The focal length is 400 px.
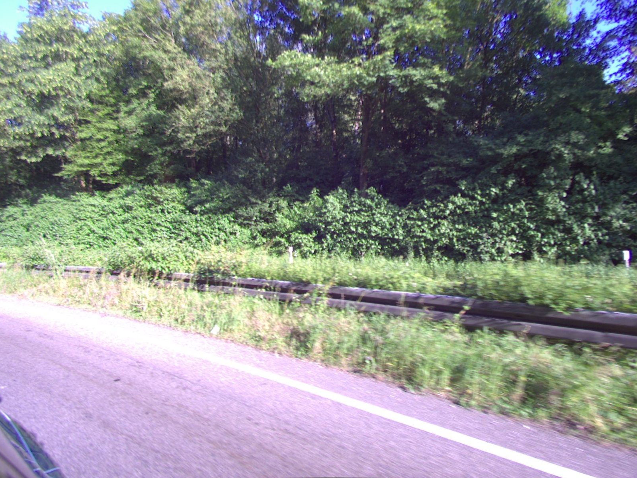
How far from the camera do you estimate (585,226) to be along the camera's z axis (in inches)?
495

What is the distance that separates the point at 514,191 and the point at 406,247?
483cm

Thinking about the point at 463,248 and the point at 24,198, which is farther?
the point at 24,198

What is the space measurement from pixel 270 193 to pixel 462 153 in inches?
447

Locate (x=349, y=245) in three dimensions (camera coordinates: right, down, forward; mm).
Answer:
(1505, 324, 18782)

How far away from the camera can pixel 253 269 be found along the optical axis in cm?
705

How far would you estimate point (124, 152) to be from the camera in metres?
33.7

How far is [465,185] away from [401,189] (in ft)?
21.7

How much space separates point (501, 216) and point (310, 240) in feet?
31.3

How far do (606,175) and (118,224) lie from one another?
29667 millimetres

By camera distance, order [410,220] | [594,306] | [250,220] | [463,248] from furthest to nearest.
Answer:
[250,220]
[410,220]
[463,248]
[594,306]

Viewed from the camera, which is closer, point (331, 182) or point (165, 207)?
point (331, 182)

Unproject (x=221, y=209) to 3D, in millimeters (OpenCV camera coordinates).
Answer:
(-5962, -1759, 24666)

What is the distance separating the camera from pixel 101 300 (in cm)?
865

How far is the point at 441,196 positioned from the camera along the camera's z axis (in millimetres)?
16451

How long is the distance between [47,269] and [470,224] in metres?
14.1

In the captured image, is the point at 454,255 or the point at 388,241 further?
the point at 388,241

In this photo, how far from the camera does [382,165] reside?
68.1ft

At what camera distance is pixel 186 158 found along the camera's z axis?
3382 cm

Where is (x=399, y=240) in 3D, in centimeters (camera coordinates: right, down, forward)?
(357, 8, 1725)

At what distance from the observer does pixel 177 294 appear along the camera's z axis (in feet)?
26.5

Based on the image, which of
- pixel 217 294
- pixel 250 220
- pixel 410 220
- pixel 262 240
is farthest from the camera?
pixel 250 220

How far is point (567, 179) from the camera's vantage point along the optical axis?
44.2 ft
